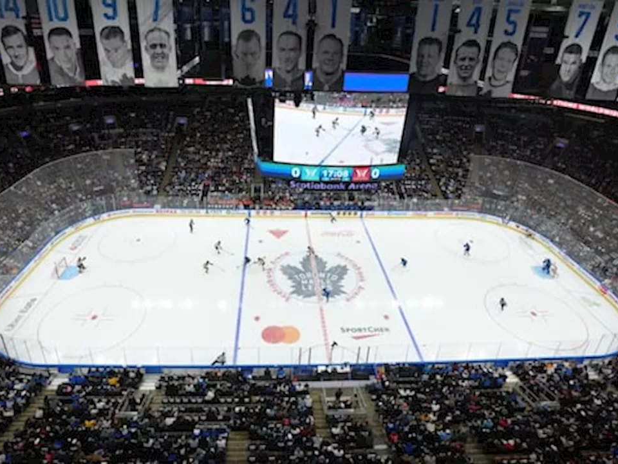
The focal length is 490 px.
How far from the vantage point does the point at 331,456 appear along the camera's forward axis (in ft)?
35.7

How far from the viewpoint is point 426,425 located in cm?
1229

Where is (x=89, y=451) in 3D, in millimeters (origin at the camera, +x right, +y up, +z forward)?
(-4822, -4819, 10735)

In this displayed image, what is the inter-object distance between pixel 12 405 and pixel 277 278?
10.4 m

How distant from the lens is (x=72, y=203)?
23.7 meters

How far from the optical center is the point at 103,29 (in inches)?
703

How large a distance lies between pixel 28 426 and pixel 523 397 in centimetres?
1302

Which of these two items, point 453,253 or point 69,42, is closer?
point 69,42

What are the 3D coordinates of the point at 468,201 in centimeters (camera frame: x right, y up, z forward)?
(890, 171, 2762)

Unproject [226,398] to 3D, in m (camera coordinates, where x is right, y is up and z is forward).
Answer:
(-2.19, -4.44, 13.07)

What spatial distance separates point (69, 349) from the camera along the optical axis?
15.7 m

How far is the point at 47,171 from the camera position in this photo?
72.9 ft

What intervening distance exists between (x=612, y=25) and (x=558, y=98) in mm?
3146

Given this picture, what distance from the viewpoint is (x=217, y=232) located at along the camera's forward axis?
24358 mm

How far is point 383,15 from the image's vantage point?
68.2 feet

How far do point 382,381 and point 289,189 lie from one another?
1581 centimetres

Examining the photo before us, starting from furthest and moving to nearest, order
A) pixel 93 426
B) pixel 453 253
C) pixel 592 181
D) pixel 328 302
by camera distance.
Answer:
1. pixel 592 181
2. pixel 453 253
3. pixel 328 302
4. pixel 93 426

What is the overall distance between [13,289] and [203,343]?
827cm

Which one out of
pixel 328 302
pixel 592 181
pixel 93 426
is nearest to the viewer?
pixel 93 426

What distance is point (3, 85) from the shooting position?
781 inches

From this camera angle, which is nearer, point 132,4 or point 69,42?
point 69,42

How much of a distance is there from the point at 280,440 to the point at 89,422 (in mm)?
4666

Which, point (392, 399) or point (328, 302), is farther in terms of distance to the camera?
point (328, 302)
